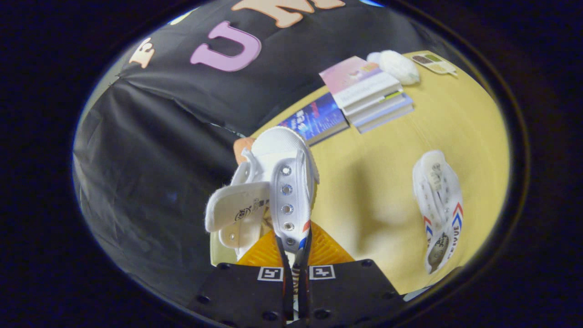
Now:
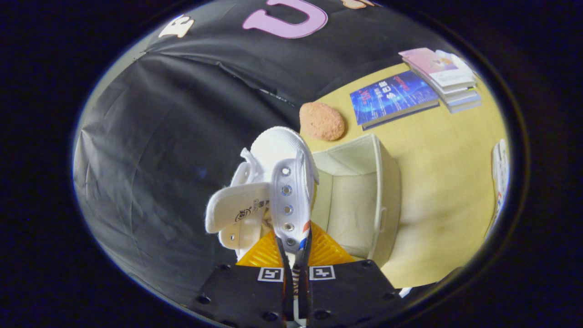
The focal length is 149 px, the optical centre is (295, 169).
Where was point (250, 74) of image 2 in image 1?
[199, 109]
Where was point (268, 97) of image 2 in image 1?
[217, 130]
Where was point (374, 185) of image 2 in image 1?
hidden
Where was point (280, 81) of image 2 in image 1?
[224, 115]
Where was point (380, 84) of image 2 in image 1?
[298, 114]
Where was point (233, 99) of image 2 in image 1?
[186, 133]
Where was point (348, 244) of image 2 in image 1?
hidden
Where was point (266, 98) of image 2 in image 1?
[215, 131]
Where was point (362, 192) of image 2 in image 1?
hidden
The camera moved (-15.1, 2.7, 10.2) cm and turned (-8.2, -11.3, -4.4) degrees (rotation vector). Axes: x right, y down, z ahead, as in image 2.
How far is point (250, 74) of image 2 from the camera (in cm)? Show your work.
In image 1: (199, 109)
Lens distortion: too large to triangulate
Estimated depth ~ 58.7 cm
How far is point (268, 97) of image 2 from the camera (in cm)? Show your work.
In image 1: (217, 130)
Lens distortion: too large to triangulate
Estimated depth ~ 72.1 cm
